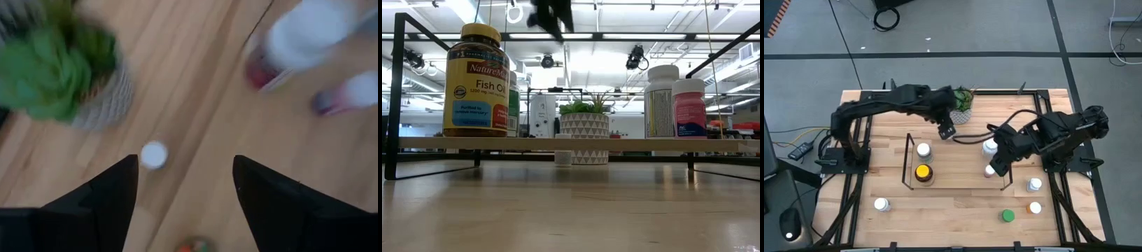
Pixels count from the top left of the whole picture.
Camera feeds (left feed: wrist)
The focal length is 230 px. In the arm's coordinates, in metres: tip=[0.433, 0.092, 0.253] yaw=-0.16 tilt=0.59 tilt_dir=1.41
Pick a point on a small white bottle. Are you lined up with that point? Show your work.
Small white bottle: at (153, 154)
Going straight down, the gripper lands at: (176, 178)
Offset right in the picture ≈ -0.031 m
Offset up in the picture ≈ 0.029 m
Picture right, in the arm's axes = (cos(yaw), sin(yaw)) = (cos(-0.16), sin(-0.16)) = (0.987, -0.159)
Picture up, in the arm's axes = (-sin(yaw), cos(yaw)) = (0.159, 0.987)
Move = offset right * picture right + offset up * picture up = -0.031 * (0.987, -0.159) + 0.029 * (0.159, 0.987) = (-0.026, 0.034) m
Goal = tip + move = (0.433, 0.092) + (-0.026, 0.034) = (0.407, 0.126) m
Distance to move = sqrt((-0.026)^2 + 0.034^2) = 0.043 m
Lined up (within 0.02 m)? 0.043 >= 0.02, so no
